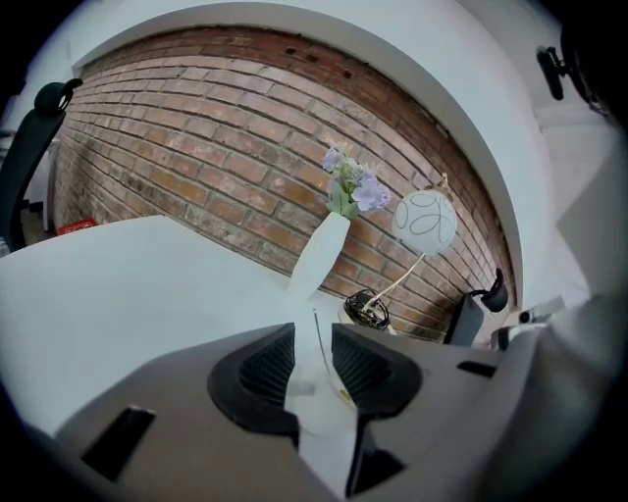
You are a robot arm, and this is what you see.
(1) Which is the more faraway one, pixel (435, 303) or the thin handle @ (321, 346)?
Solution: pixel (435, 303)
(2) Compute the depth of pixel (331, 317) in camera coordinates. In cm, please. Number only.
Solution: 34
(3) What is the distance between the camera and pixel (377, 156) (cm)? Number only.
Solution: 36
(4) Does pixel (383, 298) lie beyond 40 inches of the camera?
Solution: no
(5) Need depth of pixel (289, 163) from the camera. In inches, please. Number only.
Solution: 13
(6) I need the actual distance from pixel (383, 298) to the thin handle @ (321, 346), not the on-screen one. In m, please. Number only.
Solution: 0.34
